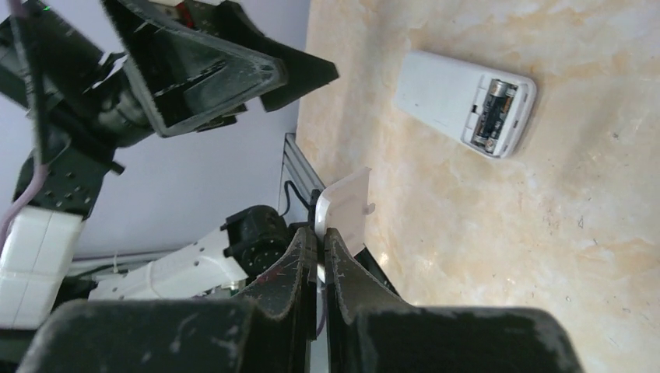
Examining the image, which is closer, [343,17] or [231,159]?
[343,17]

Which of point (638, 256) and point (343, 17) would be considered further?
point (343, 17)

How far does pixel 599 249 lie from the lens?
0.178 metres

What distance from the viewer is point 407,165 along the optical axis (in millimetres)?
335

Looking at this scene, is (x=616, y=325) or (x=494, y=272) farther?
(x=494, y=272)

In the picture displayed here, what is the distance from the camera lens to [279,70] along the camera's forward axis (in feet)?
0.620

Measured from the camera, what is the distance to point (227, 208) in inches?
30.29

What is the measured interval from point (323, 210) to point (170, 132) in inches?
5.08

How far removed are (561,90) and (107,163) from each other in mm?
342

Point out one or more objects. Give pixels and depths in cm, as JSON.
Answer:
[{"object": "thin white plastic battery cover", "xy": [346, 204], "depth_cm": 14.3}]

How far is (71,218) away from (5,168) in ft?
1.393

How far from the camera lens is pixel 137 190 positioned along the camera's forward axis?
2.219ft

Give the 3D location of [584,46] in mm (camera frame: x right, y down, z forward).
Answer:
(137, -77, 179)

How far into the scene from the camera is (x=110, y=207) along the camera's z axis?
674 millimetres

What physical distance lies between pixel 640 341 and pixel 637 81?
0.416 feet

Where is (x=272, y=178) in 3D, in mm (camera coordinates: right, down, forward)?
(-132, -24, 772)

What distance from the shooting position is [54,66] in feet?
0.792

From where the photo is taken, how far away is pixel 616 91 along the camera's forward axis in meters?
0.167
